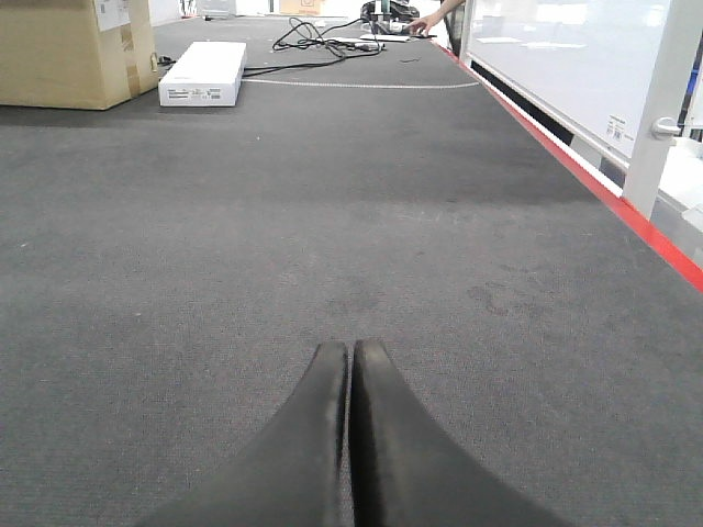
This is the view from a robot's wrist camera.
In this photo, of point (561, 259) and point (241, 55), the more distant one is point (241, 55).
The nearer to the camera, of point (545, 18) and point (315, 78), is point (545, 18).
Point (460, 265) is at a depth of 51 cm.
The camera sees point (250, 460) at a depth of 7 cm.
The camera is separated from point (625, 248) by 55 cm.
In the real scene, point (561, 259) and point (250, 460) are separated by 50 cm, point to point.
